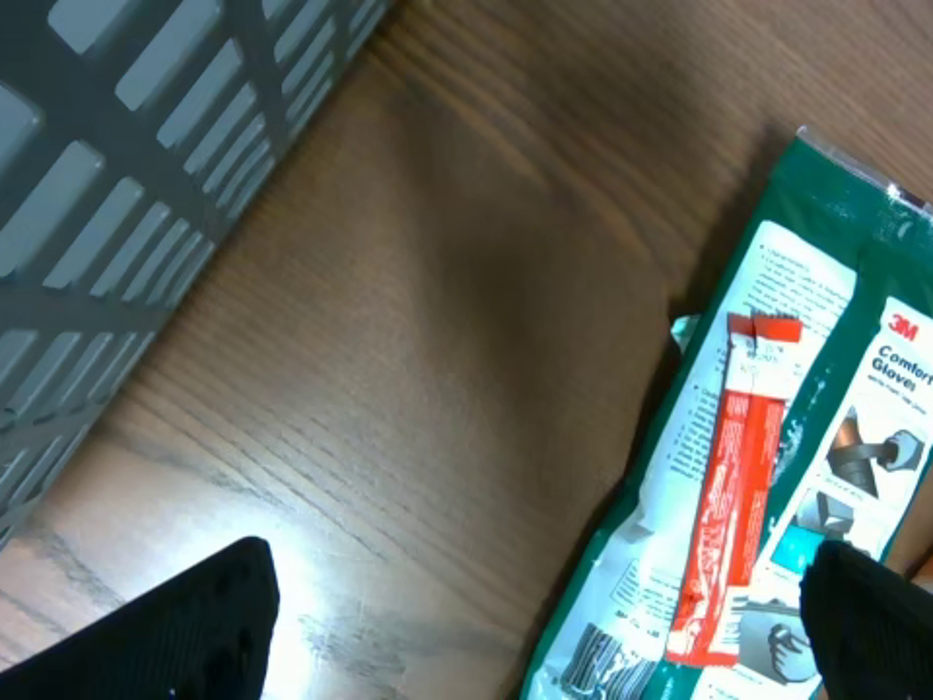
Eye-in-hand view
How far are the fingers' ends from the package at (856, 263)?

24.0 cm.

